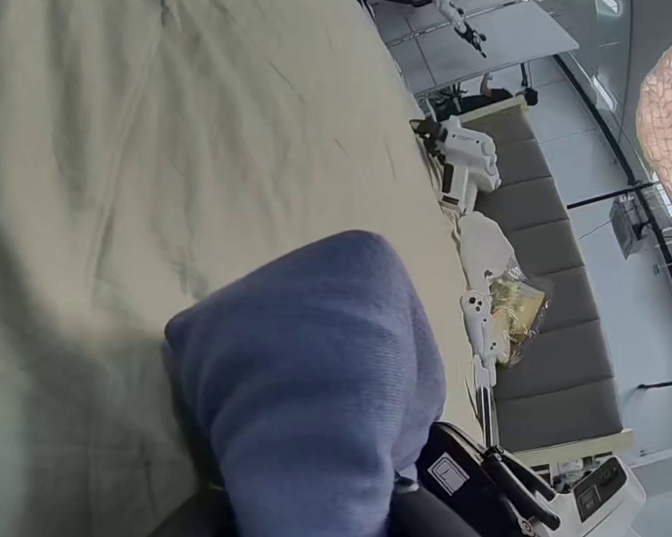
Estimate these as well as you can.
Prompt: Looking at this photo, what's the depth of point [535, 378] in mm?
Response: around 905 mm

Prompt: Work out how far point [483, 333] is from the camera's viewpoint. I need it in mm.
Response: around 793 mm

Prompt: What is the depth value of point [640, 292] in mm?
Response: around 4834 mm

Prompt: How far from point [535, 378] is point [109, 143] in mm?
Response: around 1057 mm

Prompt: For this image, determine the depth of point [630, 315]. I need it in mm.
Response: around 4808 mm

